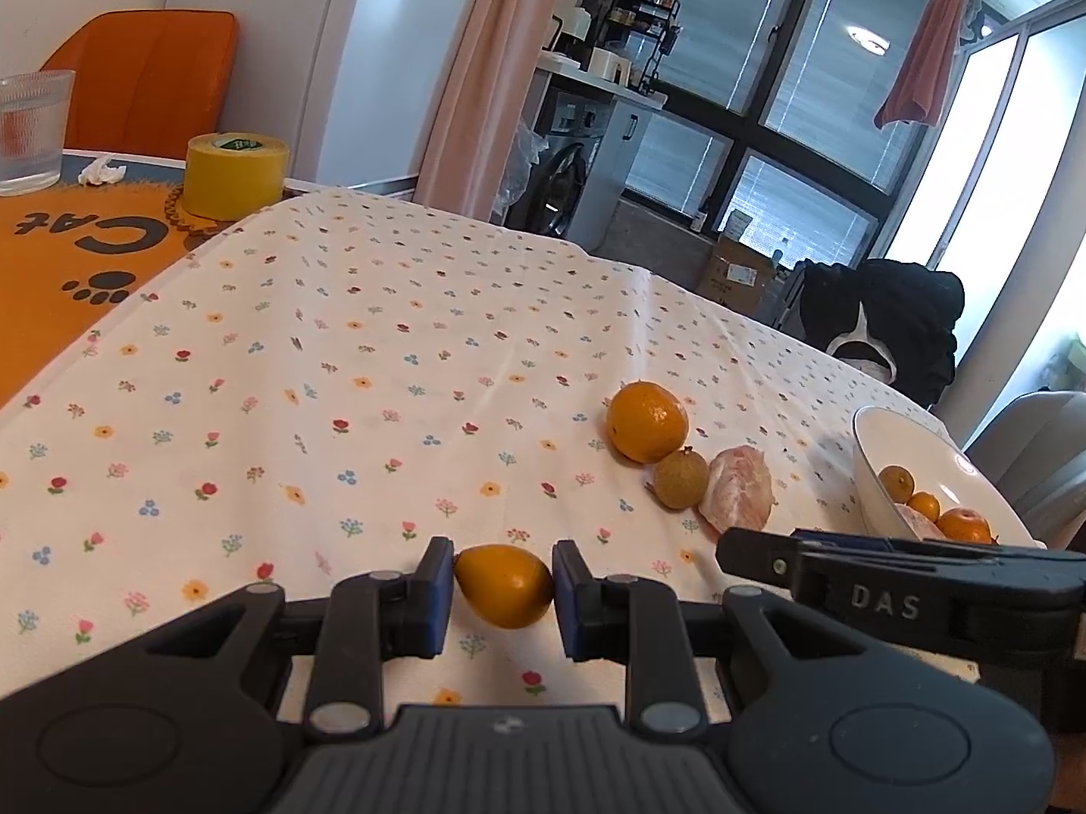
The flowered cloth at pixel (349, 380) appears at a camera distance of 24.3 cm.
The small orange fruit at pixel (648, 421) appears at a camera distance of 24.6 cm.
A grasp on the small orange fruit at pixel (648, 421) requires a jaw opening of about 3.7 cm.
